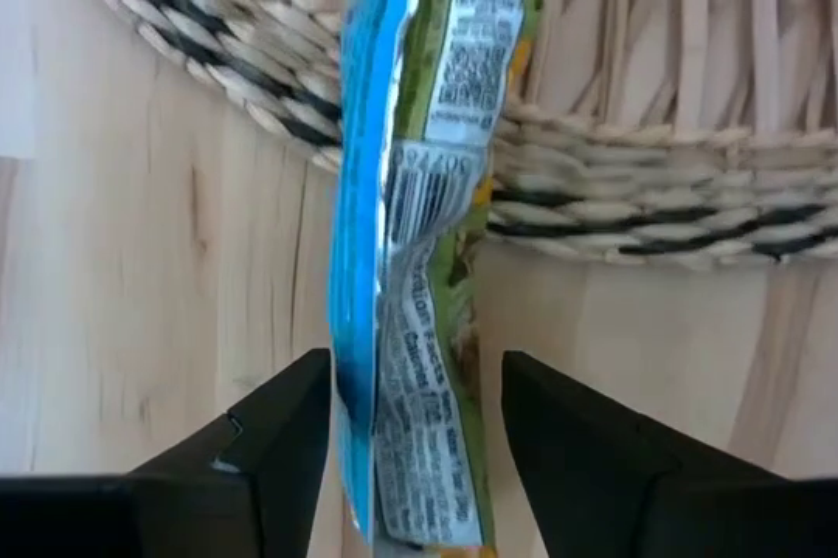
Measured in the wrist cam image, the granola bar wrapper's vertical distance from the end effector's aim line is 6cm up.
